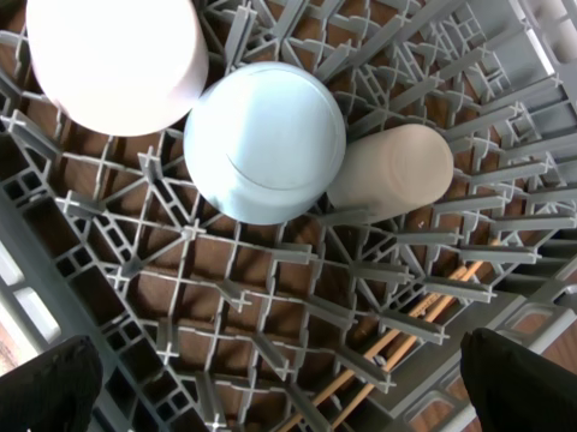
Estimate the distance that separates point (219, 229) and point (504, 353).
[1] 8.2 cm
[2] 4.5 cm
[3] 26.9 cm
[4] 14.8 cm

3

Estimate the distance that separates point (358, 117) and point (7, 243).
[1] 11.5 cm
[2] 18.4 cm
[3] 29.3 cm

3

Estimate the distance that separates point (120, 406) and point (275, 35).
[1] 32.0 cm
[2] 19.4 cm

1

